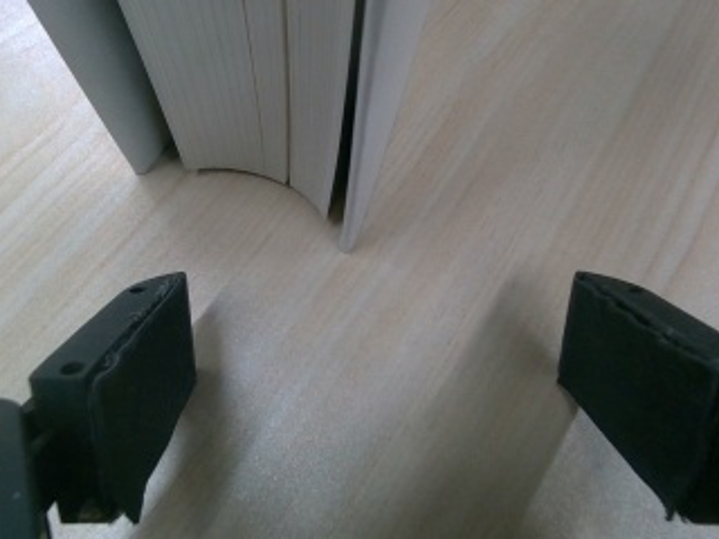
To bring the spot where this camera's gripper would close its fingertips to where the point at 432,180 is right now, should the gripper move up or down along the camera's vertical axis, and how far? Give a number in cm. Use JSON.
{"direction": "up", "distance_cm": 3.0}

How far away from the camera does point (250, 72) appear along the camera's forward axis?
94 mm

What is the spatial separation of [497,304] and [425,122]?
0.176 ft

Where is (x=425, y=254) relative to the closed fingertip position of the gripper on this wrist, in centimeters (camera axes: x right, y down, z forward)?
(1.3, -1.1, 0.4)

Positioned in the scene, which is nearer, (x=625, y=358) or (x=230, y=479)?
(x=625, y=358)

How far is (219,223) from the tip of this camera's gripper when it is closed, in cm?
4.2

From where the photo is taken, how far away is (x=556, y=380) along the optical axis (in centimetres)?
10.7

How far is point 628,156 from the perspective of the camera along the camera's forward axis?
0.433 ft

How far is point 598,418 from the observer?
81 millimetres

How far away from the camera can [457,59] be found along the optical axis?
0.14 meters

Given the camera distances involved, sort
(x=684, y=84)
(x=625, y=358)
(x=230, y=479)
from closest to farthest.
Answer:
(x=625, y=358) → (x=230, y=479) → (x=684, y=84)

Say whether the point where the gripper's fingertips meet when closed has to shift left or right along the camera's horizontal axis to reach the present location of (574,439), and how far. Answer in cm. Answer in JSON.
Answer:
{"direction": "right", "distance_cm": 4.2}

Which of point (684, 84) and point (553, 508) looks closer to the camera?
point (553, 508)

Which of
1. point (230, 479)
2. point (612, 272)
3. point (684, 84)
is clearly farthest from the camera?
point (684, 84)

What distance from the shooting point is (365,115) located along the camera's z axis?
3.37 inches

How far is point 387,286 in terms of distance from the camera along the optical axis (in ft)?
0.37

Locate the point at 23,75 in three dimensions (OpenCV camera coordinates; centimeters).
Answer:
(-9.7, -5.6, 13.3)

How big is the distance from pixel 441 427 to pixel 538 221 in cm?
5.6

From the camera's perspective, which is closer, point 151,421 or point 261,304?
point 151,421

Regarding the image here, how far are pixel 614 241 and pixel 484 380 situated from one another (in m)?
0.05

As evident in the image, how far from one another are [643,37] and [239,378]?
0.496 ft

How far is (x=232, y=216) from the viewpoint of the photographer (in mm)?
119

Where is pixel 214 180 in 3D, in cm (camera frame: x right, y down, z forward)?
(-3.7, -2.3, 12.3)

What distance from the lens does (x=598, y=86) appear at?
0.14 m

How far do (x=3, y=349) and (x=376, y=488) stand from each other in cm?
8.7

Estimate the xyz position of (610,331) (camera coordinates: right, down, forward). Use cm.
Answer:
(3.8, 0.9, 7.7)

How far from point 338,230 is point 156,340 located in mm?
55
